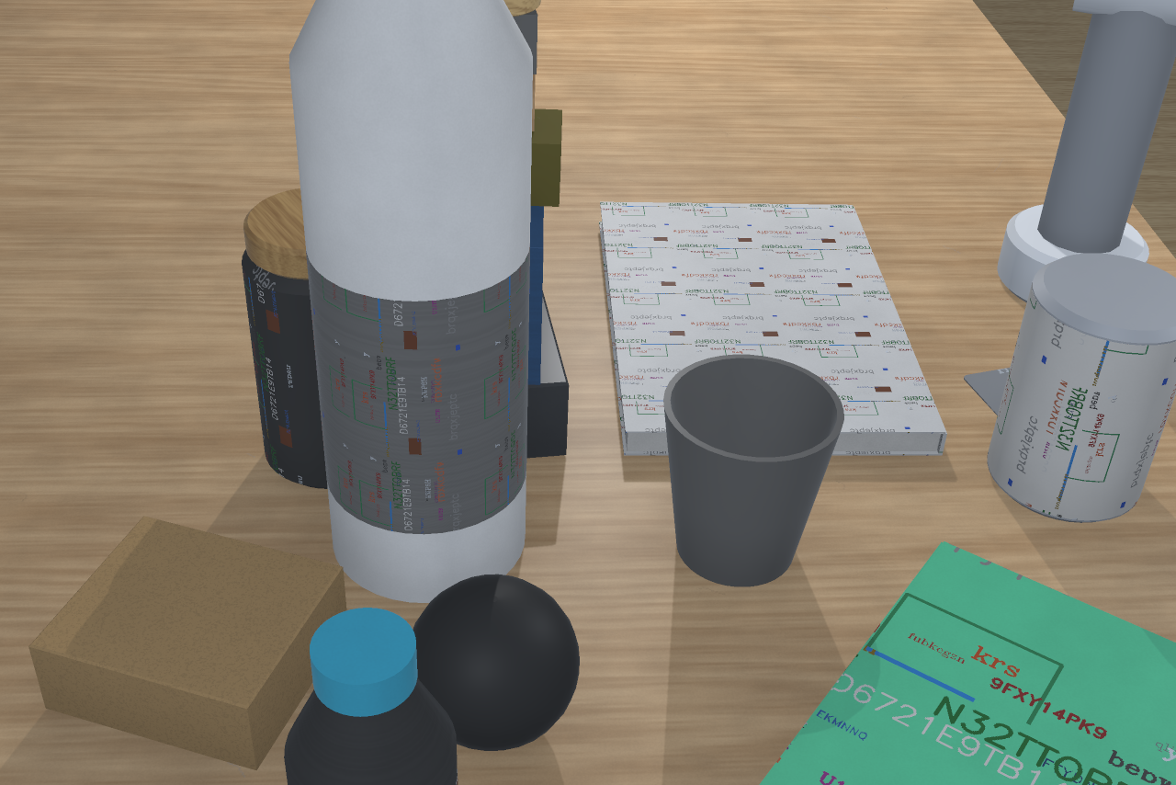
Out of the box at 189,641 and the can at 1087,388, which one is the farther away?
the can
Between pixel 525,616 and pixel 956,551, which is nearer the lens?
pixel 525,616
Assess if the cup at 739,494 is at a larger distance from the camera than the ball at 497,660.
yes
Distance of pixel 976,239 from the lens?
89.5cm
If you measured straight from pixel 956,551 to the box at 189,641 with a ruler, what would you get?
32.2cm
